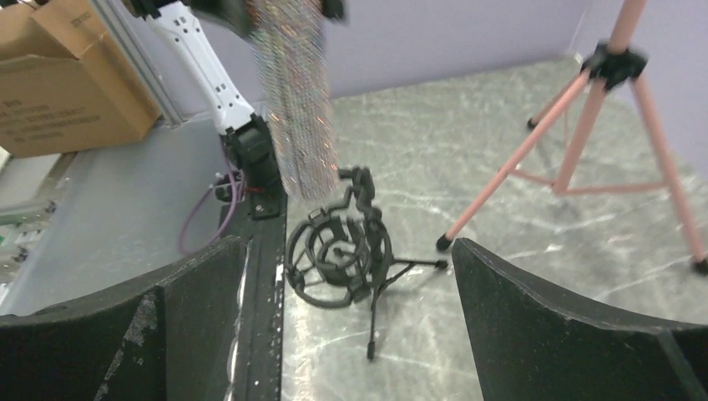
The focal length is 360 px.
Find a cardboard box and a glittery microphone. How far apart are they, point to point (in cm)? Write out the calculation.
Cardboard box: pixel (77, 104), depth ≈ 78.8 cm
Glittery microphone: pixel (286, 37), depth ≈ 17.1 cm
Gap in the image plane ≈ 60.2 cm
Depth gap = 78.8 - 17.1 = 61.7 cm
Total distance = √(gap in the image plane² + depth gap²) = √(60.2² + 61.7²) = 86.2 cm
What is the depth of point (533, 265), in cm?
53.5
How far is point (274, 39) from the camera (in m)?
0.171
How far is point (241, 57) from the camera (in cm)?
83.3
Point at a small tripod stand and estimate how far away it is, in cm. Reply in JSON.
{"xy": [355, 271], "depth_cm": 32.0}
